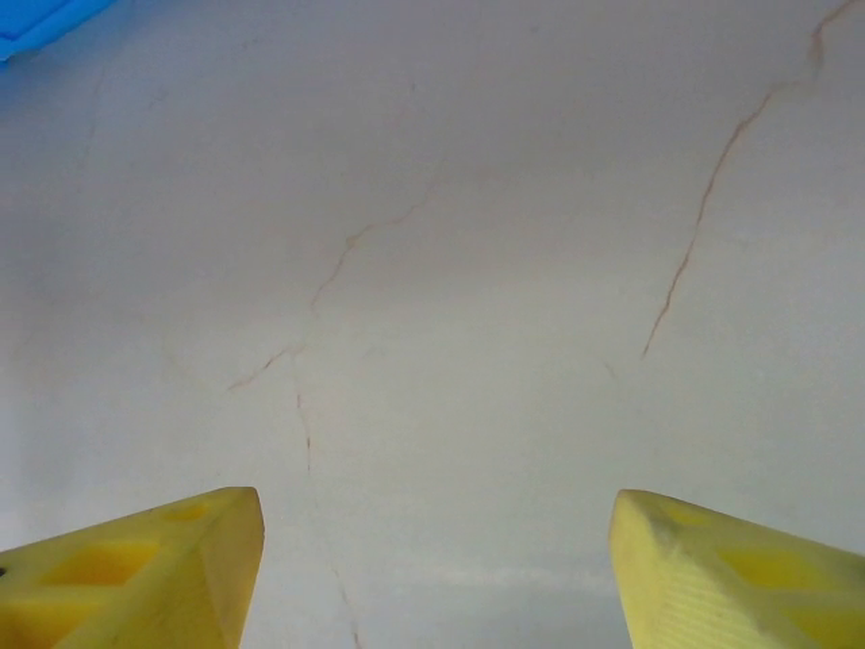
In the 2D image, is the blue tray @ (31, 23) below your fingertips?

No.

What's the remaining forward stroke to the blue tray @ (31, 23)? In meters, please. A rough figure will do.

Something like 0.19 meters.

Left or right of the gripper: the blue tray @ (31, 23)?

For the blue tray @ (31, 23), it's left.

